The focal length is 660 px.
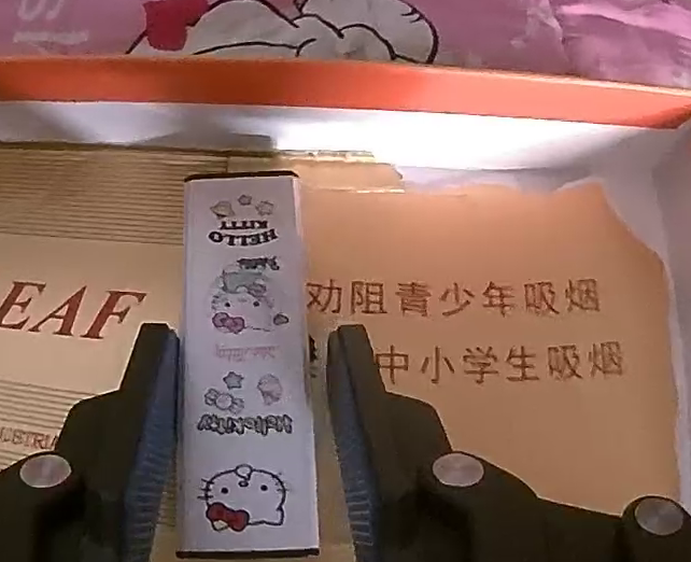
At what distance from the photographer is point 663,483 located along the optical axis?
0.422 feet

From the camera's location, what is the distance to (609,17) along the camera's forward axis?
18.0 cm

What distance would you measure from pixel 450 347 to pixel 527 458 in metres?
0.029

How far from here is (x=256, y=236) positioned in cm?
13.2

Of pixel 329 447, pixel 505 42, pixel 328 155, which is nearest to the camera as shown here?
pixel 329 447

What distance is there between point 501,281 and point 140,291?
0.077m

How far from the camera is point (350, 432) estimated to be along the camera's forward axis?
3.99 inches

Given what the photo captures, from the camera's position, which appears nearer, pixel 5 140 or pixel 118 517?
pixel 118 517

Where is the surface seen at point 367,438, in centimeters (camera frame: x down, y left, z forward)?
(2.3, -0.3, 9.4)

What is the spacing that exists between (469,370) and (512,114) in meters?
0.054

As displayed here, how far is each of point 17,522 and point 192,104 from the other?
0.305 ft

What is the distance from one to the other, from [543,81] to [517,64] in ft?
0.150

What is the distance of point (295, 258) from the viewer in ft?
0.427

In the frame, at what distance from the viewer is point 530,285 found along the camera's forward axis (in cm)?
14.3

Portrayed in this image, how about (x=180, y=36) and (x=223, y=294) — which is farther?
(x=180, y=36)

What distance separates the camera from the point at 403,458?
0.294ft

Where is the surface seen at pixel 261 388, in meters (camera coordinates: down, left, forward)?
(0.020, 0.015, 0.119)

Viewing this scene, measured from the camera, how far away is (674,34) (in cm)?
18.0

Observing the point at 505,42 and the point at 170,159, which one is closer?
the point at 170,159

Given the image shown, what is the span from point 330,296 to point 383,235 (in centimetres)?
1.8

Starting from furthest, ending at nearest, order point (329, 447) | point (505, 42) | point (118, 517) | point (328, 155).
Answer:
point (505, 42), point (328, 155), point (329, 447), point (118, 517)

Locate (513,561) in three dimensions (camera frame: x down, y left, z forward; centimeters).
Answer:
(3.2, -2.0, 7.0)

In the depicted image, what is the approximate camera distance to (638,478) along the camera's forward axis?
0.129m
